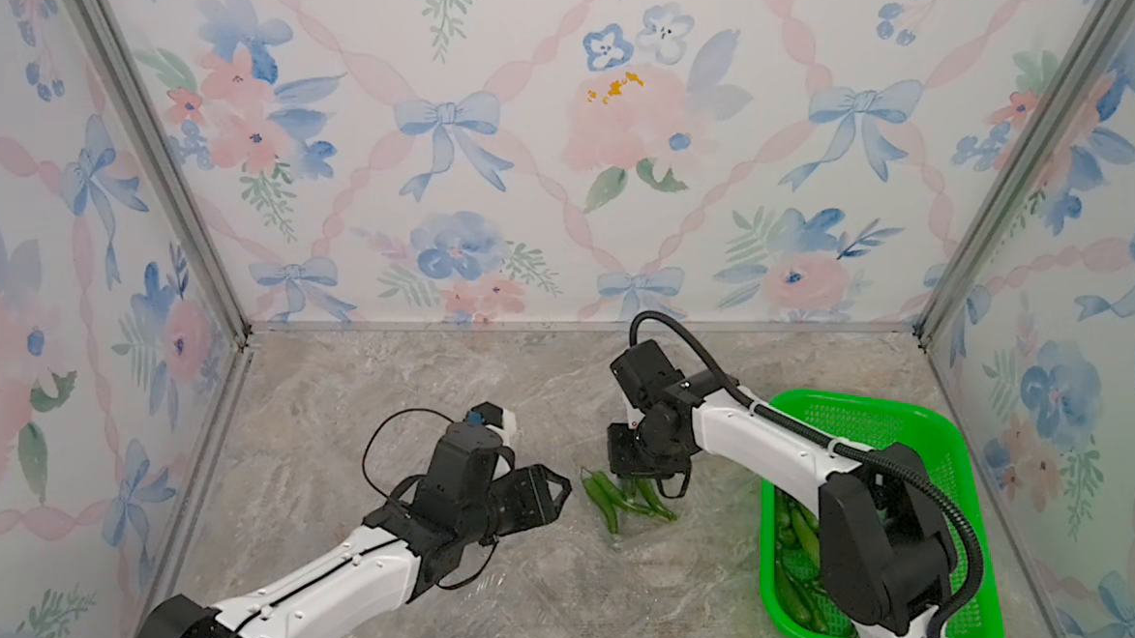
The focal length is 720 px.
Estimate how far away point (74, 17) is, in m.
0.834
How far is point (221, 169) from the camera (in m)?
1.031
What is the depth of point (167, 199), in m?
1.026
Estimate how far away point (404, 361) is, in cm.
118.9
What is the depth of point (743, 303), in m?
1.236
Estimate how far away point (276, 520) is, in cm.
100.1
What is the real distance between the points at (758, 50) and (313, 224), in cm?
67.7
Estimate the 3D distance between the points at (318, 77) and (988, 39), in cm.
84.3
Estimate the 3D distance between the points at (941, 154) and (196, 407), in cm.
118.2
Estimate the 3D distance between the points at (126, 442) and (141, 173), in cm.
36.8
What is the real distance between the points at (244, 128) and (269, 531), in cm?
55.1
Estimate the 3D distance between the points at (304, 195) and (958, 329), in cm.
106.3
